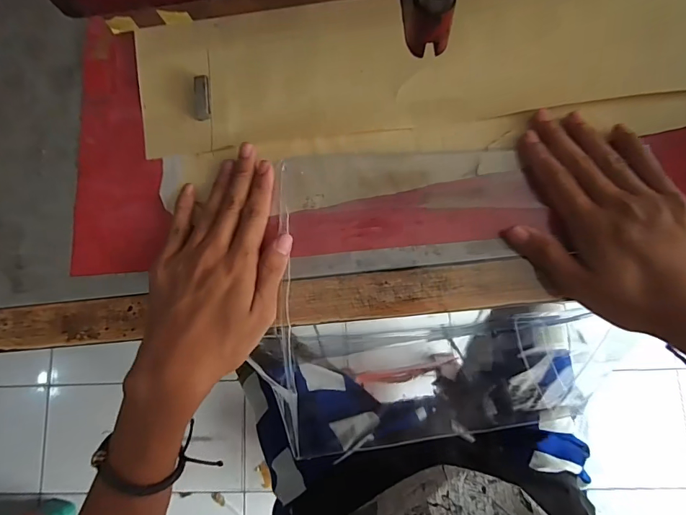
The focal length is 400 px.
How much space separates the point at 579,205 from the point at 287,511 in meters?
0.509

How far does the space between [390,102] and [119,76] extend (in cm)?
23.0

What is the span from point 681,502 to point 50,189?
1484mm

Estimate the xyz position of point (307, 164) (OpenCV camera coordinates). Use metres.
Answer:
(-0.028, -0.073, 0.317)

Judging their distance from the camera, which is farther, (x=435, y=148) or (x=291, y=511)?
(x=291, y=511)

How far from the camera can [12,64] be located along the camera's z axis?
351mm

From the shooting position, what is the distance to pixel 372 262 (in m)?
0.304

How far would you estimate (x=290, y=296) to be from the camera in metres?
0.303

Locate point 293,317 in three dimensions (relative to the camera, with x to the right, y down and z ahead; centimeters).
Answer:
(-3.7, 4.5, 30.2)

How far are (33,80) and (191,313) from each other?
0.264 metres

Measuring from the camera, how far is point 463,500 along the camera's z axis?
0.368m

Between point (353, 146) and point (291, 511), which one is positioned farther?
point (291, 511)

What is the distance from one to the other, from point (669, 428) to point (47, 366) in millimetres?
1786

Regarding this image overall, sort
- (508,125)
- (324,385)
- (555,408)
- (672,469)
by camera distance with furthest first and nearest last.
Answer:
(672,469)
(324,385)
(555,408)
(508,125)

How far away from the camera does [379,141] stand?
317mm

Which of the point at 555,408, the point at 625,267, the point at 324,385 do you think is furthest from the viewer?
the point at 324,385

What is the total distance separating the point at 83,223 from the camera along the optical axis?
0.324 meters

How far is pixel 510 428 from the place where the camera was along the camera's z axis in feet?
1.595

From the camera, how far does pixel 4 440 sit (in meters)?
1.198

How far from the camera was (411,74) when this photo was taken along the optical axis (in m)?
0.319

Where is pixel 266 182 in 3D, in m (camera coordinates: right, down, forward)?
(-0.058, -0.057, 0.305)

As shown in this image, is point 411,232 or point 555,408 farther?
point 555,408

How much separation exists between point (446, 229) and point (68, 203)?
11.96 inches
